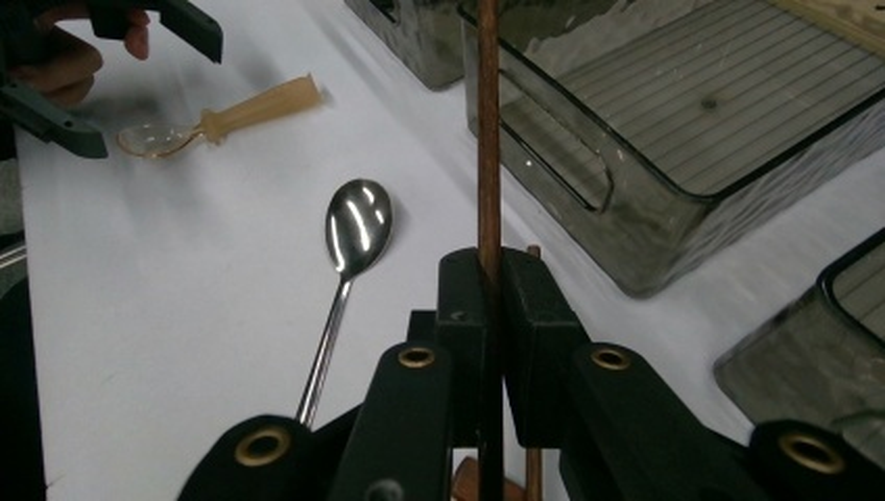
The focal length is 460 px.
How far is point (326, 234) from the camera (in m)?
0.237
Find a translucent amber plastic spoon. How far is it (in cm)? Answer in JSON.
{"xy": [151, 140], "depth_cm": 30.5}
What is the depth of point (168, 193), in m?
0.279
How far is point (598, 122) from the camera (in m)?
0.169
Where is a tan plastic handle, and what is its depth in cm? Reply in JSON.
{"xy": [293, 97], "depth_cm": 29.6}
